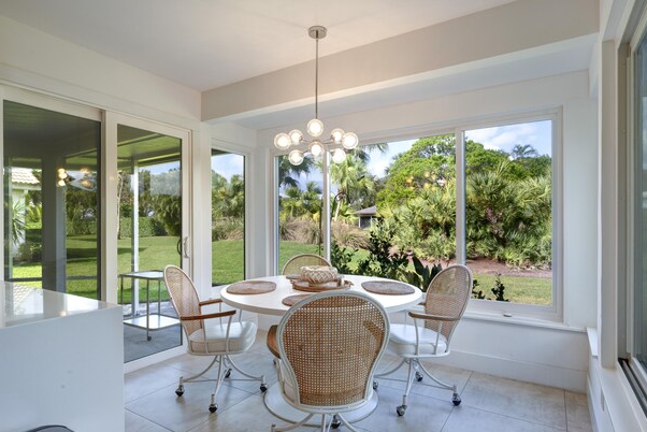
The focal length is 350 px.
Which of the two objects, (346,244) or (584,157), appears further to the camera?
(346,244)

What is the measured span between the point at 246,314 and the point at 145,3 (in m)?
3.37

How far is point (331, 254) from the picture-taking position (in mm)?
4145

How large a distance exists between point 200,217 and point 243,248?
90 centimetres

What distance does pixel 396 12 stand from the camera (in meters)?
2.22

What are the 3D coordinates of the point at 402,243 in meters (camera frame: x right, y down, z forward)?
(0.82, 0.29, 3.68)

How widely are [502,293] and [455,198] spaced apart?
37.8 inches

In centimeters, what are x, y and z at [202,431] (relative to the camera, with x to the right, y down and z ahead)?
(-74, 132, 217)

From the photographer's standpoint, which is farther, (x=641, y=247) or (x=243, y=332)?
(x=243, y=332)

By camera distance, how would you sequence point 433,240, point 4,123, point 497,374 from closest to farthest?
point 4,123 → point 497,374 → point 433,240

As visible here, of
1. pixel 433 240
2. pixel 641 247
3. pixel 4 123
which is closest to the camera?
pixel 641 247

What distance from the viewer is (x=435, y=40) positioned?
93.4 inches

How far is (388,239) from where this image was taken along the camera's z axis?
3.75 meters

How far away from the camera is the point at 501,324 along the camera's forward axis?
9.74ft

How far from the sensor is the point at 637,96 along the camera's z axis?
1659 millimetres

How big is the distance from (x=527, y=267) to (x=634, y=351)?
1452 mm

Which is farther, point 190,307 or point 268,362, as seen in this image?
point 268,362

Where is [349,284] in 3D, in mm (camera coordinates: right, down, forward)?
(201, 520, 2687)

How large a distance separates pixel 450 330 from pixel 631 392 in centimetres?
109

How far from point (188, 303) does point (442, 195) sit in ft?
8.04

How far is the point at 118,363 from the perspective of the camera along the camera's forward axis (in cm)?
122

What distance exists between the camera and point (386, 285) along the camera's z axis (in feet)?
8.63

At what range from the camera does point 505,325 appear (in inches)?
116
